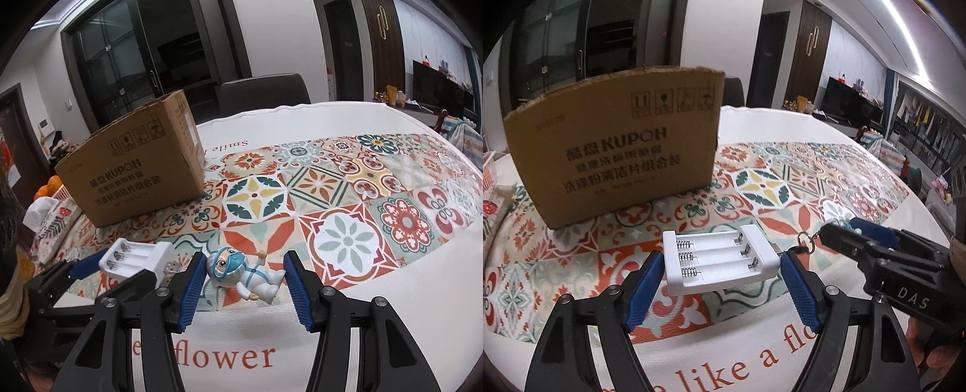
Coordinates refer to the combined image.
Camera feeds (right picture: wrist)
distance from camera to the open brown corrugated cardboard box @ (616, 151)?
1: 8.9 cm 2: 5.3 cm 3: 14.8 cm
3
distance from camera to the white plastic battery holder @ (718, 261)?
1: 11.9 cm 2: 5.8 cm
1
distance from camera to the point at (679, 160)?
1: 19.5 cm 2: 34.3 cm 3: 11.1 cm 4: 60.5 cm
1
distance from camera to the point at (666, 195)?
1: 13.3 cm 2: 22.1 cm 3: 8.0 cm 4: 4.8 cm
2
